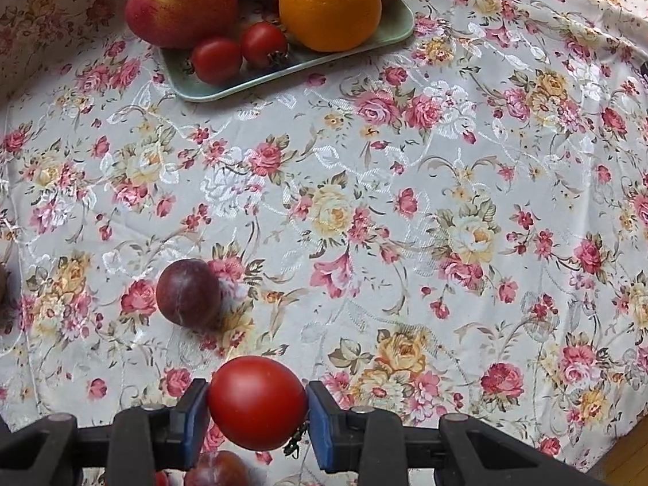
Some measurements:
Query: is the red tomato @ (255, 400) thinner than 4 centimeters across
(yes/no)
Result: yes
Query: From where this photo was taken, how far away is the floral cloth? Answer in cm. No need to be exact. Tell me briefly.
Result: About 23 centimeters.
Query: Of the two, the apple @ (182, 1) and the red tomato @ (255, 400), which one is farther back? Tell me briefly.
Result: The apple sits farther back.
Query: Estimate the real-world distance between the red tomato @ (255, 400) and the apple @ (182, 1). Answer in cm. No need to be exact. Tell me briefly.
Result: Estimated: 23 centimeters.
